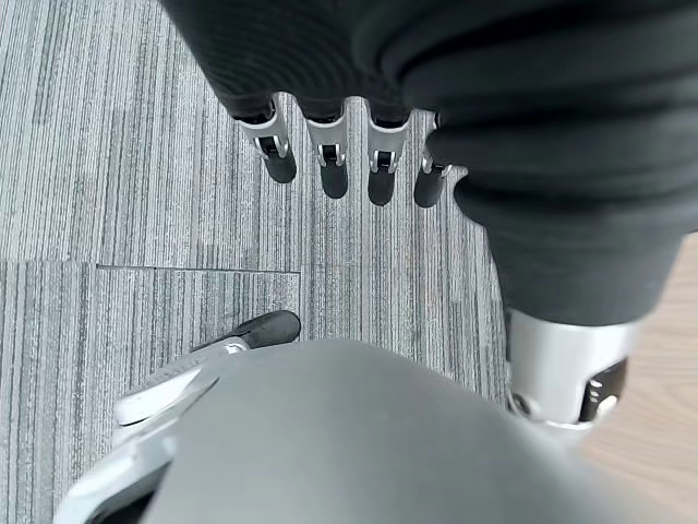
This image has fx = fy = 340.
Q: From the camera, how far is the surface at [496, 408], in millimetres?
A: 93 millimetres
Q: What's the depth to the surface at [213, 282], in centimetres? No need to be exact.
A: 57 centimetres
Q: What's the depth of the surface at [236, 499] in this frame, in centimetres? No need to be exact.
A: 10 centimetres
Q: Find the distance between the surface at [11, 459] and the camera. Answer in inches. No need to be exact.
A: 18 inches
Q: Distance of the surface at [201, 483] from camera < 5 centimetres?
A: nope
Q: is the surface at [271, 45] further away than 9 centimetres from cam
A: nope
